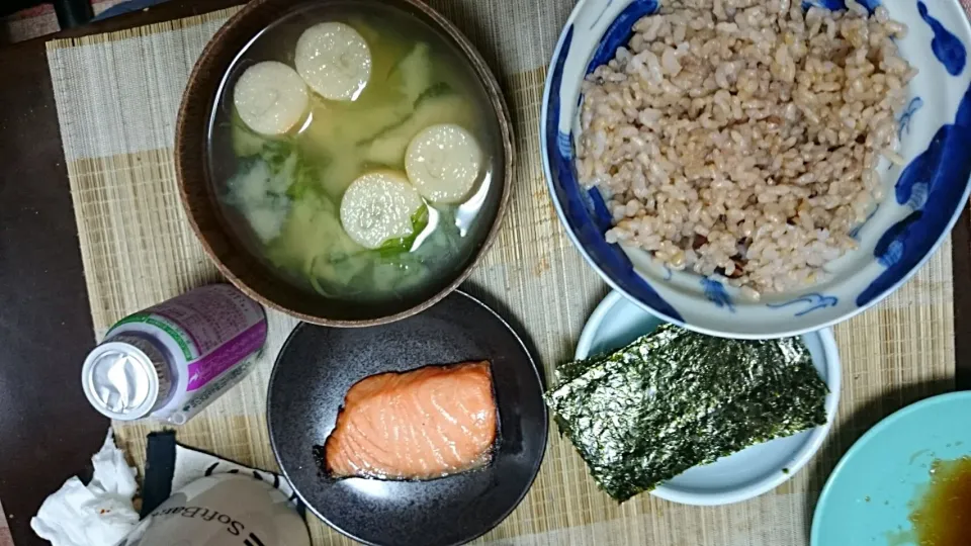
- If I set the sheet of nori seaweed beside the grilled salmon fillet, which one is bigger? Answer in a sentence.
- Between the grilled salmon fillet and the sheet of nori seaweed, the bigger item is the sheet of nori seaweed.
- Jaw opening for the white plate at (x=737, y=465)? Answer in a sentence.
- To grasp the white plate at (x=737, y=465), the gripper must open about 11.6 cm.
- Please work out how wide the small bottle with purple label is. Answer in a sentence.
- The true width of the small bottle with purple label is 4.7 cm.
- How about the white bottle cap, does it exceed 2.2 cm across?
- yep
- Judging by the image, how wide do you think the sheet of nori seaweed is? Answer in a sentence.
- The real width of the sheet of nori seaweed is roughly 6.3 cm.
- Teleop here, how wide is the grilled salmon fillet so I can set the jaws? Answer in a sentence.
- For the grilled salmon fillet, the width is 5.0 cm.
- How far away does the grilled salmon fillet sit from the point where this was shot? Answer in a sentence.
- The distance from the camera to the grilled salmon fillet is 48.6 cm.
